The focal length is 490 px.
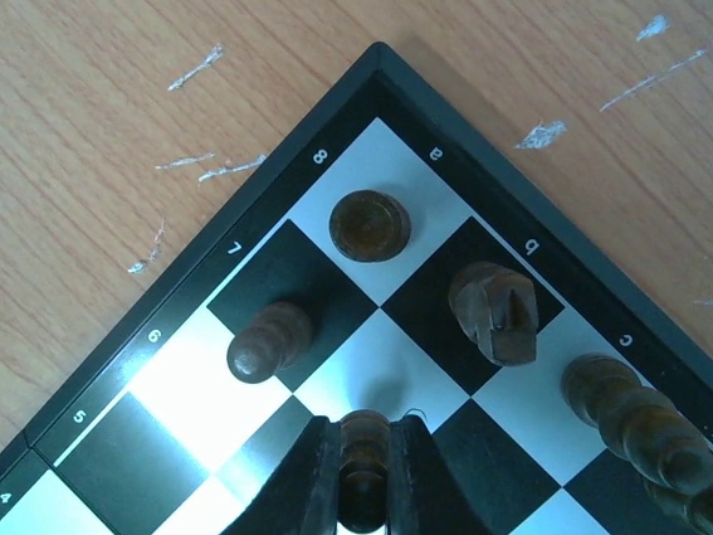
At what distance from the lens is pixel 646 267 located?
129mm

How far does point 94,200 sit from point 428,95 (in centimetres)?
10.1

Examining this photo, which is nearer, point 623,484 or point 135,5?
point 623,484

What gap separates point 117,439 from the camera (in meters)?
0.132

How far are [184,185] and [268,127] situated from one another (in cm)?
3.0

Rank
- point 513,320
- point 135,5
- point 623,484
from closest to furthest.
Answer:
point 513,320 < point 623,484 < point 135,5

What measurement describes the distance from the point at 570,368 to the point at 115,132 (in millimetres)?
139

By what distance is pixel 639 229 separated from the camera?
12.9cm

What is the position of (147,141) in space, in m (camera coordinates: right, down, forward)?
(-0.060, -0.036, 0.142)

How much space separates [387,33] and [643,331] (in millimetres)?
100

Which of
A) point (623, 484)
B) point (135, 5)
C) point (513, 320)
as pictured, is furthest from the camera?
point (135, 5)

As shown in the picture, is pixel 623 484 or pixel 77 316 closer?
pixel 623 484

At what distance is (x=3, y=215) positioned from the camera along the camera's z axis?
0.487 feet

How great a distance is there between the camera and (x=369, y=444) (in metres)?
0.100

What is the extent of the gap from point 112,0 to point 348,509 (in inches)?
5.80

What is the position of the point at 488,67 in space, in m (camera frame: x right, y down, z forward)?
(0.035, -0.053, 0.130)

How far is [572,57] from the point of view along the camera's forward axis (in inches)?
5.03

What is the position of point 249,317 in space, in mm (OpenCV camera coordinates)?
(-27, 13, 126)

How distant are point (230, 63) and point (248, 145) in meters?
0.023

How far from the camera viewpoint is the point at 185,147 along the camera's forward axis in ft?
0.463

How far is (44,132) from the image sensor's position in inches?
5.72

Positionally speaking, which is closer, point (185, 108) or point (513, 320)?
point (513, 320)

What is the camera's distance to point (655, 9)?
4.91 inches
